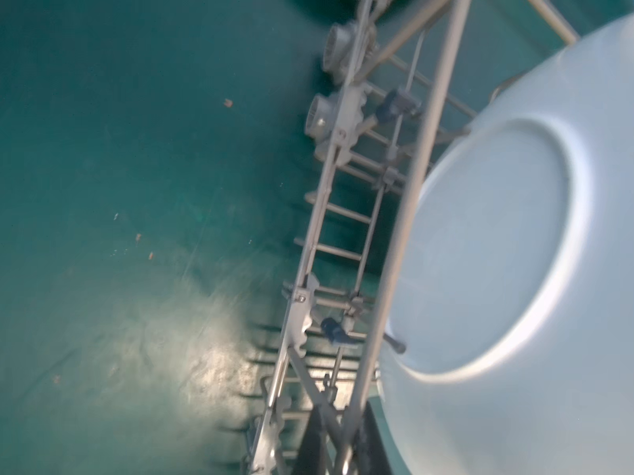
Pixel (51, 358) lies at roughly 0.178 metres from the camera.
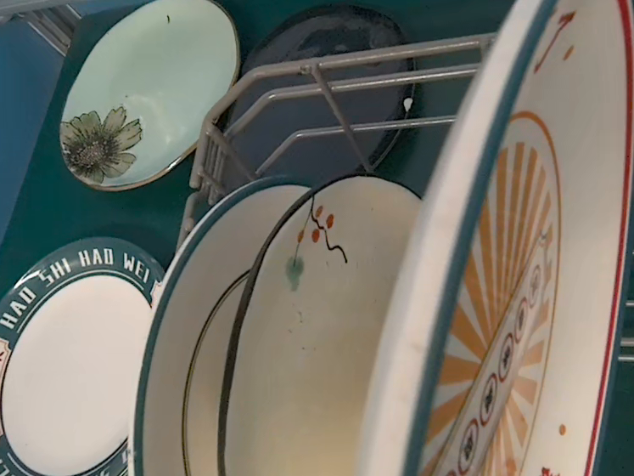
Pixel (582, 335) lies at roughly 0.191 metres from the camera.
